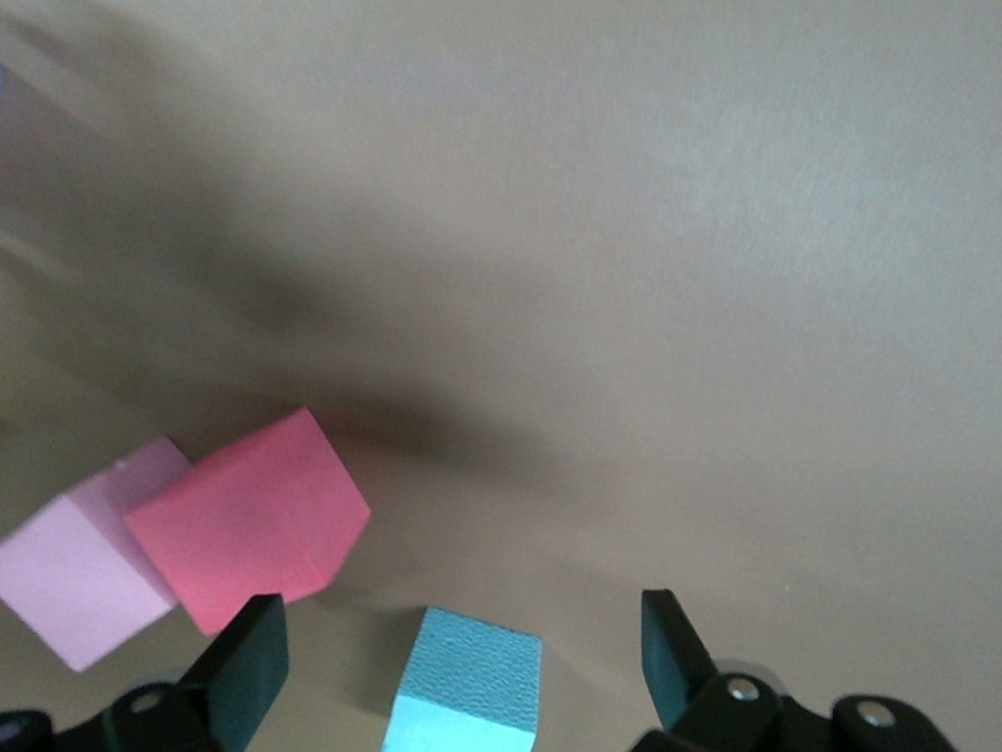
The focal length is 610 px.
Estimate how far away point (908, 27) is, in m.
0.215
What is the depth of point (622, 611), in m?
0.287
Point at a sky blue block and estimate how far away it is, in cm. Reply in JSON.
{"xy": [465, 677], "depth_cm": 26.0}
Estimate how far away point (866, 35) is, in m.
0.217
